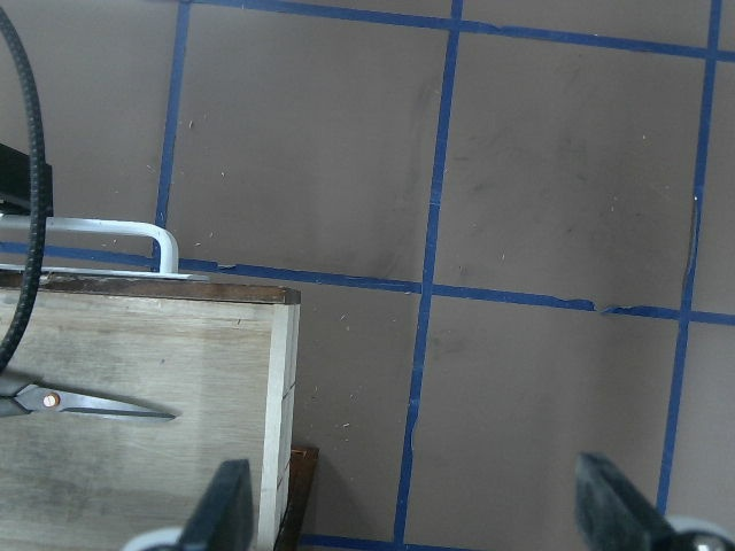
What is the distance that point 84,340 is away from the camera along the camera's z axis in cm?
35.4

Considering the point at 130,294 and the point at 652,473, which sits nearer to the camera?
the point at 130,294

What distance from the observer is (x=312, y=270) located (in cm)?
48.2

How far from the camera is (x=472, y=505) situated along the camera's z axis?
19.12 inches

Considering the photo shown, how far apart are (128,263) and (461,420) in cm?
33.4

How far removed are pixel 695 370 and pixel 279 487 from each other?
392 millimetres

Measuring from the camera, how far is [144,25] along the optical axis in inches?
18.80

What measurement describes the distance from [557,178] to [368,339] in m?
0.225

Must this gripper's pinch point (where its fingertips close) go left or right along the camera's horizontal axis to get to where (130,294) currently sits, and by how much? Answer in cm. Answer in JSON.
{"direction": "left", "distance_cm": 14.7}

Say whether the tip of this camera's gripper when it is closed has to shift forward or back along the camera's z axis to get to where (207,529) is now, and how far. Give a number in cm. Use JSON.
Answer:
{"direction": "back", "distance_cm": 4.9}

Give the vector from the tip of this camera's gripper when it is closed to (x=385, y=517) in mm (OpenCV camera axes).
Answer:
(3, 160, 324)

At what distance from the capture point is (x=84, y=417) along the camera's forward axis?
35.3 cm

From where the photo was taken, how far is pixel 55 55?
18.76 inches

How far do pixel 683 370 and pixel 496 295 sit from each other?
0.610 feet

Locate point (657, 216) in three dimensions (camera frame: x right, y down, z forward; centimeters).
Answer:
(26.3, -5.6, 48.5)

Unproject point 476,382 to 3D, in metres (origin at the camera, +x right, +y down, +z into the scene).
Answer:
(0.097, 0.096, 0.485)

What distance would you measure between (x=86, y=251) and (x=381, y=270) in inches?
10.50

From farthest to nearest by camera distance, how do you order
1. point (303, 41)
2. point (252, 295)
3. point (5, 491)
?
point (303, 41), point (5, 491), point (252, 295)

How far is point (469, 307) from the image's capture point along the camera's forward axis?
484 millimetres

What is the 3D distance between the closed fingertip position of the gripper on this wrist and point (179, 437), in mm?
242

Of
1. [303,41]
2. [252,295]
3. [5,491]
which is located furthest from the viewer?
[303,41]

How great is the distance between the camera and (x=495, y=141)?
1.583ft

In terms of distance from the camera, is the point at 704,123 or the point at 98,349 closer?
the point at 98,349

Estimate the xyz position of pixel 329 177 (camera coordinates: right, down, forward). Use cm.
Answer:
(-3.6, -9.0, 48.1)

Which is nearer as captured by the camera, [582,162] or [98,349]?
[98,349]

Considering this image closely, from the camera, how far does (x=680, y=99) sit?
0.484 metres

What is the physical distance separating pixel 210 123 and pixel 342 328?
0.722 ft
